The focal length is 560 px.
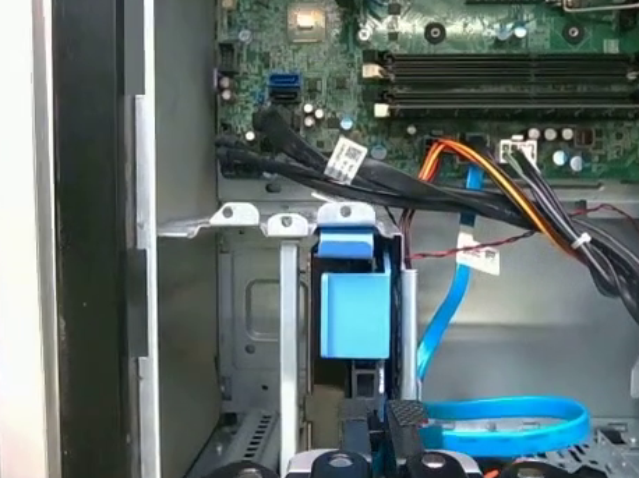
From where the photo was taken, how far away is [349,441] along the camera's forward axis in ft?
0.460

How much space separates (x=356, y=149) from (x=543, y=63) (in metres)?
0.130

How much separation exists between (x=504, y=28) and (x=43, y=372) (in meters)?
0.339

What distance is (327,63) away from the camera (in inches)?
11.85

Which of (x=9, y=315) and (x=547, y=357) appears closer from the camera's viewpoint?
(x=547, y=357)

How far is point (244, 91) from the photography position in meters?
0.305

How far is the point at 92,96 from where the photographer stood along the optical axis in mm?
154

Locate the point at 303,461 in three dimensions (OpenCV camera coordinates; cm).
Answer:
(-0.3, 4.8, 12.2)

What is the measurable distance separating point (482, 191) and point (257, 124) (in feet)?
0.366

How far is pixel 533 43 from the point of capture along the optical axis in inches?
11.47

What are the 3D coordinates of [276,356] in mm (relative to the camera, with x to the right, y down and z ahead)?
(-25, 69, 333)

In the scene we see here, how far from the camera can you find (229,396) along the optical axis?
33.6 centimetres

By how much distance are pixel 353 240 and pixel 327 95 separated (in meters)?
0.160

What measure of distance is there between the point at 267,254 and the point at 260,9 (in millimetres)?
139

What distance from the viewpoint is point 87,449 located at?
0.163 meters

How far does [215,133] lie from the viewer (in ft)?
1.002

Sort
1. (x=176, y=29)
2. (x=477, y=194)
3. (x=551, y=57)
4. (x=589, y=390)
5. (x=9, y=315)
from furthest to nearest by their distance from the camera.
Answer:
(x=9, y=315), (x=589, y=390), (x=551, y=57), (x=477, y=194), (x=176, y=29)

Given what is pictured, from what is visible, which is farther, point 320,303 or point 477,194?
point 477,194

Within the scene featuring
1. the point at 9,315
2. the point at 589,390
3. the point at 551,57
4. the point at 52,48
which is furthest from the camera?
the point at 9,315

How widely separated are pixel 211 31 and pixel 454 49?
0.132 meters

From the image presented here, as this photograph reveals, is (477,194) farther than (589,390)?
No

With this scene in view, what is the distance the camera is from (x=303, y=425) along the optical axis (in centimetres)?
18.1

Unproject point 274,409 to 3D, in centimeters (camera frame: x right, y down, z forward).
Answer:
(-2.6, 10.0, 33.0)
